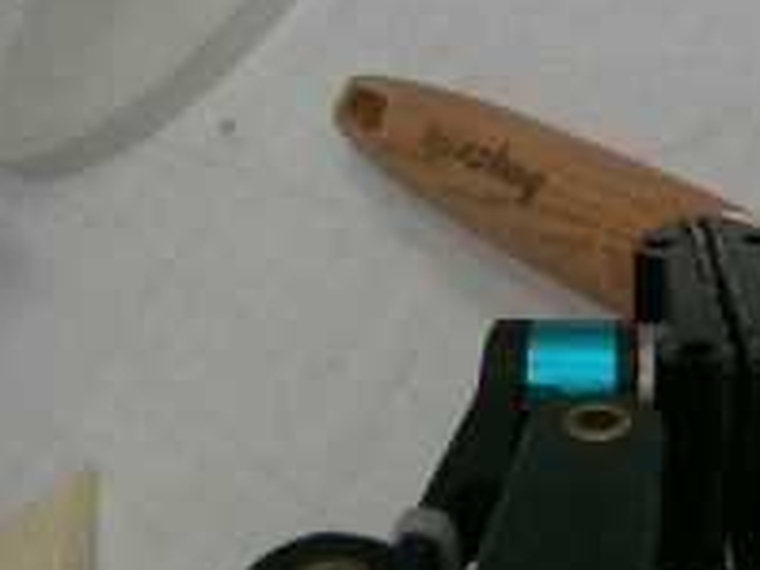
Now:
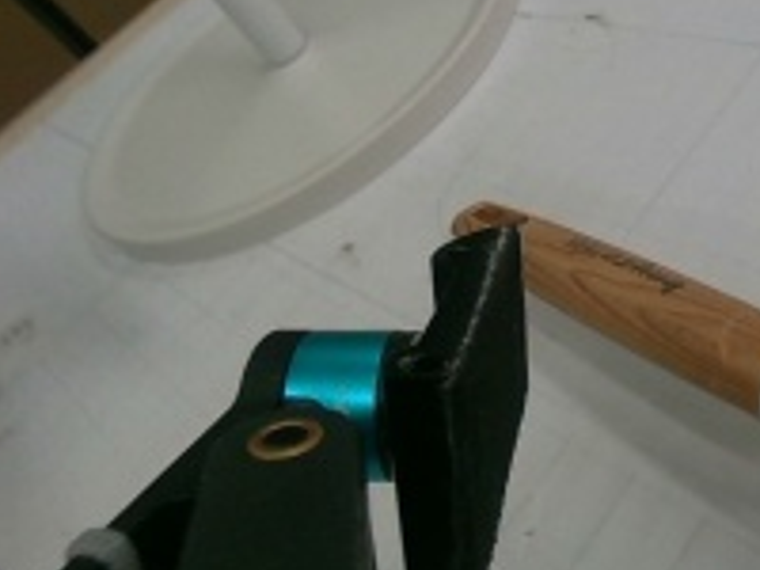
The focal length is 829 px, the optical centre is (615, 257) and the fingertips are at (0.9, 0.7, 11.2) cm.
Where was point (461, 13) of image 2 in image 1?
out of view
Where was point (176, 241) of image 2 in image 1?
[54, 149]
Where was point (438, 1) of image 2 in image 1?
out of view
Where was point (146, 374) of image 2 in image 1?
[37, 297]
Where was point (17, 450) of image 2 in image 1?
out of view
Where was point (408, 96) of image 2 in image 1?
out of view
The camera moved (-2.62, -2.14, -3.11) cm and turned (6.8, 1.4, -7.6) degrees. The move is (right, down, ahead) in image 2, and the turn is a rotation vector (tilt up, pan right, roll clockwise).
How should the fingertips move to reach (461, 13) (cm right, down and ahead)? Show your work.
In image 1: out of view, so can't triangulate
Depth ≈ 31.8 cm
Right of the camera = (x - centre x) × depth / focal length = (461 - 615) × 31.8 / 829 = -5.9 cm
Down from the camera = (y - centre y) × depth / focal length = (13 - 257) × 31.8 / 829 = -9.4 cm
From the fingertips = (right, down, depth) - fingertips = (-5.9, -9.4, 31.8) - (0.9, 0.7, 11.2) = (-6.8, -10.1, 20.6) cm
Would the fingertips close on that exact spot? no
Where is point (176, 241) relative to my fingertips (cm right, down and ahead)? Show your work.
In image 1: (54, 149)
Lens distortion: small
Corrected for the turn = (54, 149) rotated by (-6.8, -1.4, 7.6) degrees = (45, 172)
Shift in x = 45 - 176 = -131 px
Pixels from centre = 45 - 615 = -570 px
Depth = (focal length × move right - pixels from centre × move ahead) / shift = (829 × (-2.62) - (-570) × (-3.11)) / (-131) = (-2171.98 - 1772.7) / (-131) = -3944.68 / (-131) = 30.1 cm
Right of the camera ≈ -16.1 cm
Down from the camera ≈ -0.6 cm
From the fingertips = (right, down, depth) - fingertips = (-16.1, -0.6, 30.1) - (0.9, 0.7, 11.2) = (-17.0, -1.3, 18.9) cm
Would the fingertips close on that exact spot? no
